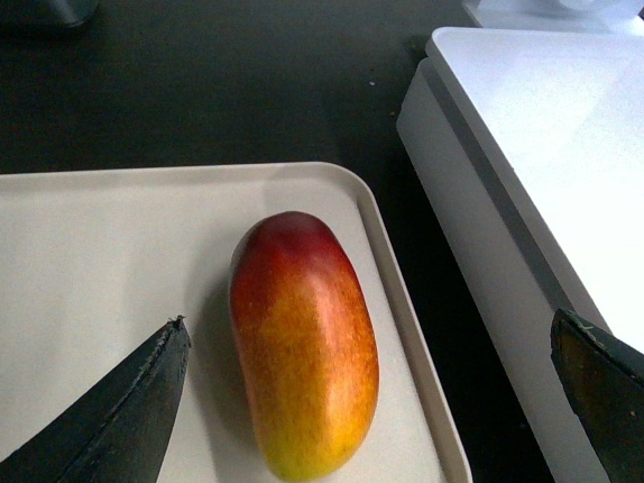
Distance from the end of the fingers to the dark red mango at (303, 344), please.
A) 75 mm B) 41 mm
A) 75 mm

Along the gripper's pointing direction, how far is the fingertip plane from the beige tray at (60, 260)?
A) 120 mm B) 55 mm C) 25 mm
A) 120 mm

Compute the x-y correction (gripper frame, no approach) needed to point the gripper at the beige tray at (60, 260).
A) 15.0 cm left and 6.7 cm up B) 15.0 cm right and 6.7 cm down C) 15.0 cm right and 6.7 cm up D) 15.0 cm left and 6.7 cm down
D) 15.0 cm left and 6.7 cm down

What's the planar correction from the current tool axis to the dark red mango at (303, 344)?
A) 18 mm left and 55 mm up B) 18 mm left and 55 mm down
B) 18 mm left and 55 mm down

